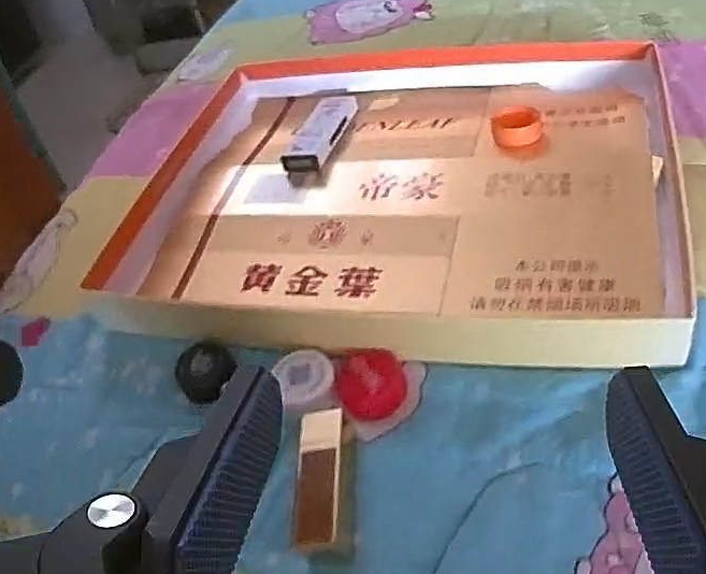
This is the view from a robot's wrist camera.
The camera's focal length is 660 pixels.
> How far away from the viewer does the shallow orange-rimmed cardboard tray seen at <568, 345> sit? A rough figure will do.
10 inches.
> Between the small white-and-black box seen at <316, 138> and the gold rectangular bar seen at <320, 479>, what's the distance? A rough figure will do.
9 inches.
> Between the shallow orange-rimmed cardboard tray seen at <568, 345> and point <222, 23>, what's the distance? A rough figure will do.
21 inches.
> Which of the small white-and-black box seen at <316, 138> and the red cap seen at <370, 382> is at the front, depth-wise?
The red cap.
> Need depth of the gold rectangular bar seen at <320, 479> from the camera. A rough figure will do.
10 inches.
